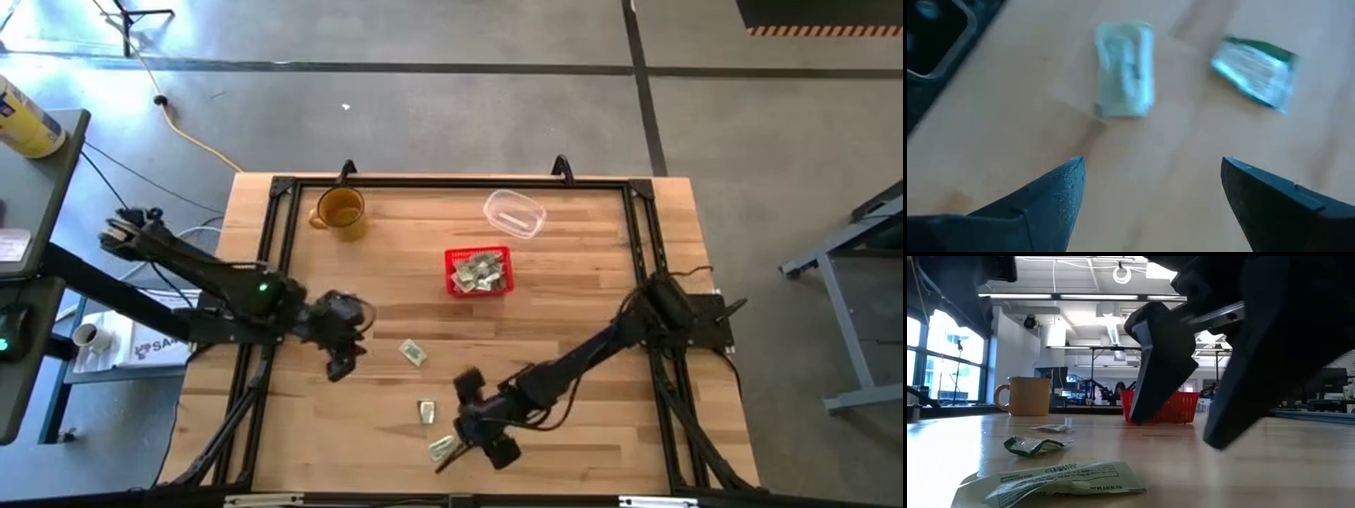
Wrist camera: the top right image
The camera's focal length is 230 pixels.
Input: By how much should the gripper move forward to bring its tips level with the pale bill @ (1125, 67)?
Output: Close to 0.05 meters.
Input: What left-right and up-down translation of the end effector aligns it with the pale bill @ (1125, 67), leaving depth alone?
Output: The offset is 0.02 meters to the left and 0.04 meters up.
